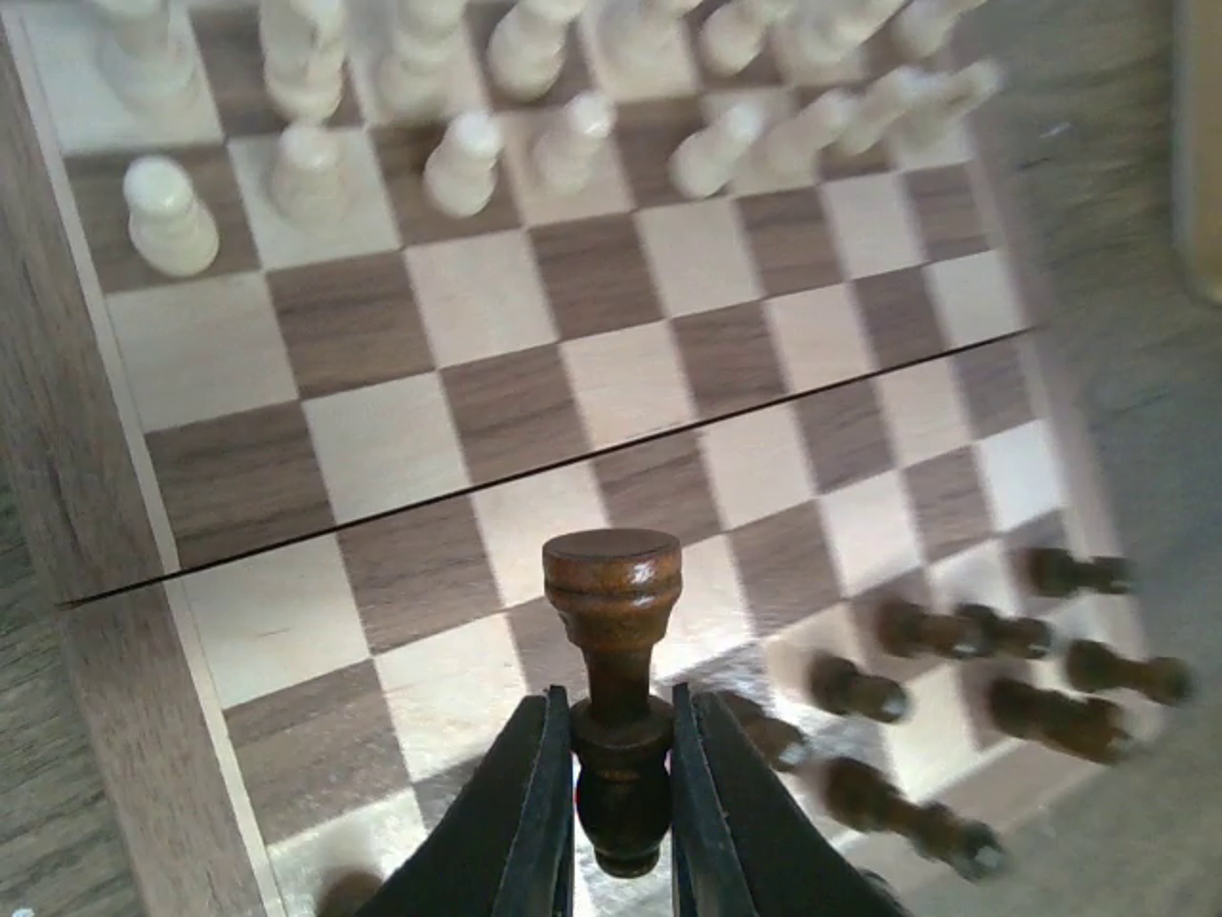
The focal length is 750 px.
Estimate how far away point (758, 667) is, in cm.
19.8
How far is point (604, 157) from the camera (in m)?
0.195
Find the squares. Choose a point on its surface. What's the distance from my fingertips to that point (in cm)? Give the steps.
Where the fingertips would meet: at (623, 737), depth ≈ 9.5 cm
Squares: at (382, 440), depth ≈ 16.8 cm
Forward = object depth − fingertip depth = 16.8 − 9.5 = 7.3 cm
Right of the fingertips ≈ -5.4 cm
Down from the fingertips ≈ -4.0 cm
Distance = √(forward² + right² + down²) = √(7.3² + (-5.4)² + (-4.0)²) = 9.9 cm
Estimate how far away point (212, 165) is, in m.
0.161
